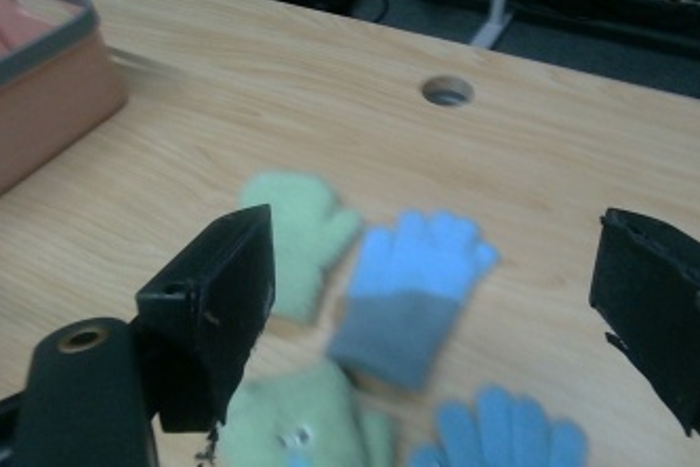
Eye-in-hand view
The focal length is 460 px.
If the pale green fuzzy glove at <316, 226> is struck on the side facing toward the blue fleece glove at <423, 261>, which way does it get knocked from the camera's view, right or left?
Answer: left
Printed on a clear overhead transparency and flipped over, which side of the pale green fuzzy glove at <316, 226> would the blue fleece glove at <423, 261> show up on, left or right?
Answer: left
